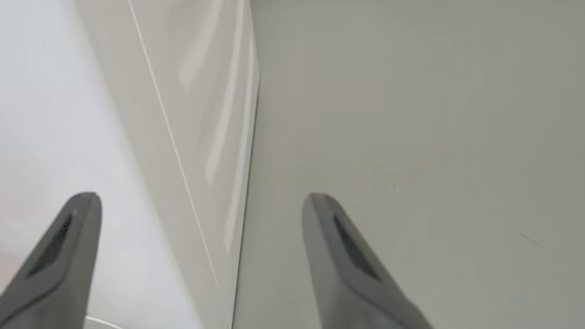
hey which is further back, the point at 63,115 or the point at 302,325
point at 302,325

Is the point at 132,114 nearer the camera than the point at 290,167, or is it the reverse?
point at 132,114

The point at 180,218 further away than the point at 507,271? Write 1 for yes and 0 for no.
0

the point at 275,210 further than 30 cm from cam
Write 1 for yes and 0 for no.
1

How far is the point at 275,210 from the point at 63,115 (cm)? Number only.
37.8

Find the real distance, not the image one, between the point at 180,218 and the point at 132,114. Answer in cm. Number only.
9.7

